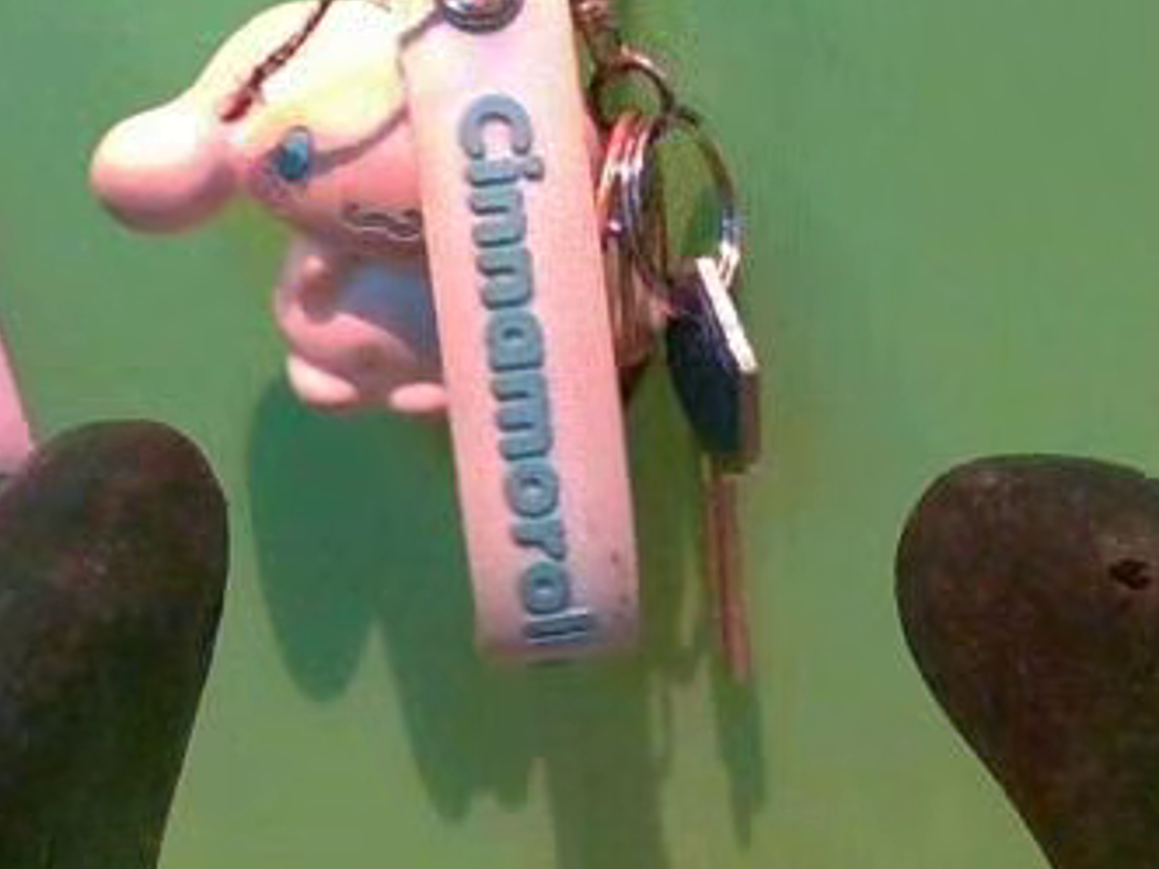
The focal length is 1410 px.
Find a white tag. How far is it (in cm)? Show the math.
Location: (500, 123)
Endpoints: (486, 34), (573, 652)
Apparent span = sqrt((573 - 486)^2 + (652 - 34)^2) = 624 px
True span ≈ 4.6 cm
Distance from the camera = focal length * true span / apparent span = 1410 * 4.6 / 624 = 10.4 cm
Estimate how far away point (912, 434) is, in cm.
12.5
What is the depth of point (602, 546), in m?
0.103
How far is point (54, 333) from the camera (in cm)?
15.2
